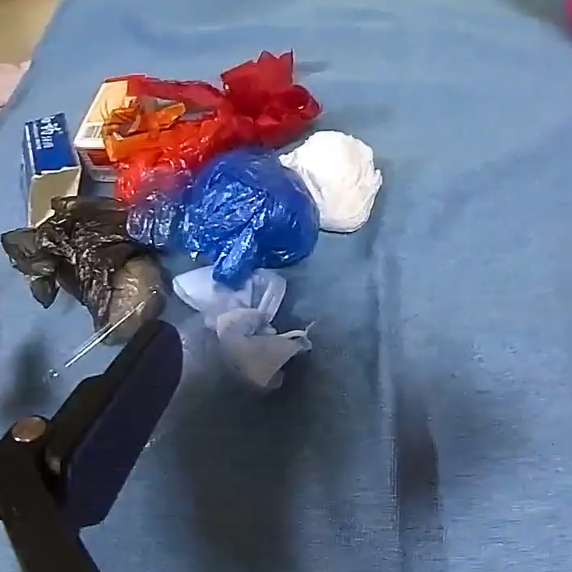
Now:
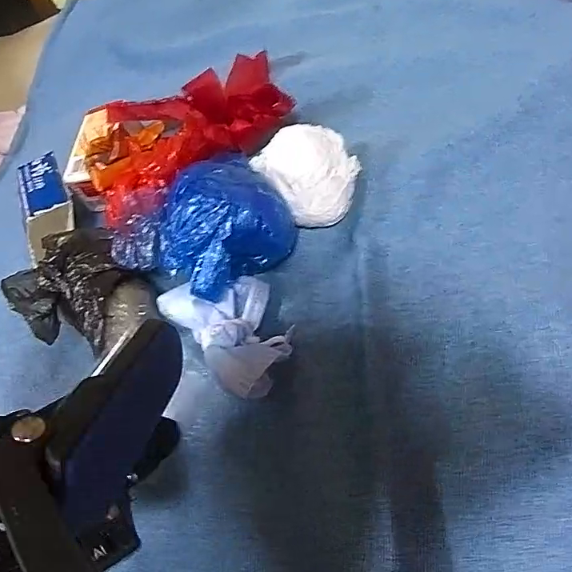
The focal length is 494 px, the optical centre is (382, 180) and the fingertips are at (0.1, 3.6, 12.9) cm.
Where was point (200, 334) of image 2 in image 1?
[215, 319]
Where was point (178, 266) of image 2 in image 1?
[201, 249]
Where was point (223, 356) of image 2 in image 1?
[240, 343]
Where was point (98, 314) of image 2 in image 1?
[106, 284]
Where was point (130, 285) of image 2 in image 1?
[141, 261]
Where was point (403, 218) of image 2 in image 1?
[419, 234]
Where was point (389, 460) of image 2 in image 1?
[395, 459]
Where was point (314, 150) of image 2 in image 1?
[346, 158]
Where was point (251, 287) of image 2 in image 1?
[270, 280]
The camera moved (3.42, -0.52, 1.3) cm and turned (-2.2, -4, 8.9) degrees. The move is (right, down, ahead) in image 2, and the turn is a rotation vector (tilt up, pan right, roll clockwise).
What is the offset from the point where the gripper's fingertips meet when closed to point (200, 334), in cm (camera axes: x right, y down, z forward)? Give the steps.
Match in image 1: (215, 319)
Lens distortion: too large to triangulate
Depth by eye ≈ 22.5 cm
Right of the camera ≈ -9.0 cm
Down from the camera ≈ 7.6 cm
Offset = (right, down, depth) − fingertips = (-9.0, 7.6, 22.5) − (0.1, 3.6, 12.9) = (-9.1, 4.0, 9.6) cm
Between the fingers? no
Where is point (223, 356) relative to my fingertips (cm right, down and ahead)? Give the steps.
Match in image 1: (240, 343)
Lens distortion: too large to triangulate
Depth by eye ≈ 20.7 cm
Right of the camera ≈ -7.3 cm
Down from the camera ≈ 8.1 cm
Offset = (right, down, depth) − fingertips = (-7.3, 8.1, 20.7) − (0.1, 3.6, 12.9) = (-7.4, 4.5, 7.8) cm
Between the fingers? no
